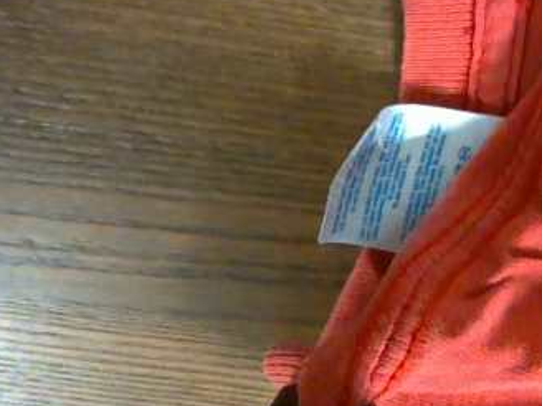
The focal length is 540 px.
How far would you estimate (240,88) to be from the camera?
0.12m

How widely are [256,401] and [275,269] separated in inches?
1.45

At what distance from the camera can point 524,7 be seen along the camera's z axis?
0.11m

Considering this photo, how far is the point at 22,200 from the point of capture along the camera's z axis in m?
0.13

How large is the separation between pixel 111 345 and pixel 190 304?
2.3 centimetres

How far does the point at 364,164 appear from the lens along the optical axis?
117mm

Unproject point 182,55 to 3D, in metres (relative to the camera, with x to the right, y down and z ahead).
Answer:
(-0.018, -0.031, 0.116)

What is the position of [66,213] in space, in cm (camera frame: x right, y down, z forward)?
(-4.6, 0.3, 12.7)

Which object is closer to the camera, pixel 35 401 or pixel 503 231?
pixel 503 231

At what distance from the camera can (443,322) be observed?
11.7cm

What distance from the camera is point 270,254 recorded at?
0.413 ft

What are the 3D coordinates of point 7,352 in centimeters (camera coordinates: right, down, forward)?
(-6.4, 3.7, 13.7)

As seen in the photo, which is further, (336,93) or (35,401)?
(35,401)

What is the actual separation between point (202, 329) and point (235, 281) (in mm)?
15

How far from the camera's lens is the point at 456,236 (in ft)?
0.38

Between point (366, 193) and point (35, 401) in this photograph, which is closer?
point (366, 193)

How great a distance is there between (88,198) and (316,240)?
0.05 m

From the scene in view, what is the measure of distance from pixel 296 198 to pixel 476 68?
48mm

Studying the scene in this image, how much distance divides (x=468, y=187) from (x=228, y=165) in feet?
0.17

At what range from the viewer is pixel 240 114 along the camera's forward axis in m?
0.12

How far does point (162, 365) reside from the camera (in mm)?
135
